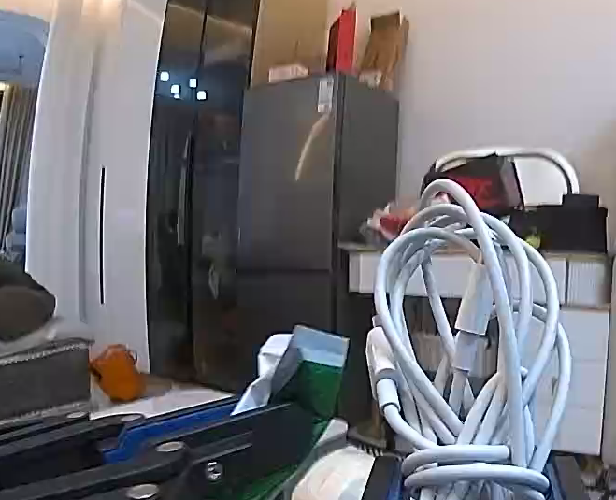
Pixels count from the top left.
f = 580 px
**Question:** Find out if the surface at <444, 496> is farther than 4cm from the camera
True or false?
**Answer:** True.

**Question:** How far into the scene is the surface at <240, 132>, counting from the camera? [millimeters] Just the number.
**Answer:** 2622

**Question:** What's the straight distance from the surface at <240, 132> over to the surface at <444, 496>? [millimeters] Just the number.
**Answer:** 2614

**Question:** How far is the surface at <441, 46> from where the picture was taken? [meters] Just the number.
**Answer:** 2.441

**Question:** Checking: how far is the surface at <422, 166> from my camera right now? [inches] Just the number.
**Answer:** 97.9

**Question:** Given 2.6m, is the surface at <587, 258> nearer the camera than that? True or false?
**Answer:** True.

